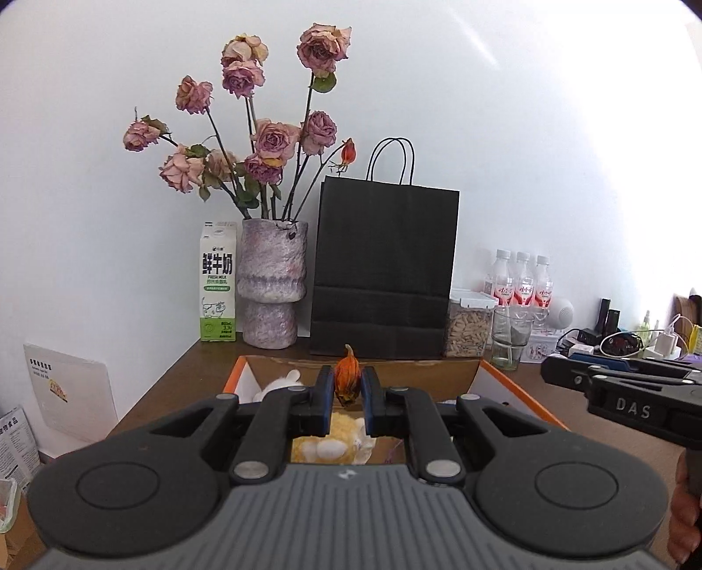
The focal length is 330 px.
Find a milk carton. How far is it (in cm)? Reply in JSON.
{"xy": [218, 242], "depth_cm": 57.0}
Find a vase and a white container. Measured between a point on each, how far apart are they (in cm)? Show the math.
Vase: at (271, 272), depth ≈ 55.7 cm
White container: at (469, 323), depth ≈ 61.3 cm
Offset across the image ≈ 38.2 cm
Depth offset = 61.3 - 55.7 = 5.6 cm
Total distance = √(offset across the image² + depth offset²) = √(38.2² + 5.6²) = 38.6 cm
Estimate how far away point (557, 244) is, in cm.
70.2
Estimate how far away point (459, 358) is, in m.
0.635
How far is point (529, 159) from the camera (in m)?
0.659
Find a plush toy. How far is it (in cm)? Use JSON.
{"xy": [347, 444], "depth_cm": 25.9}
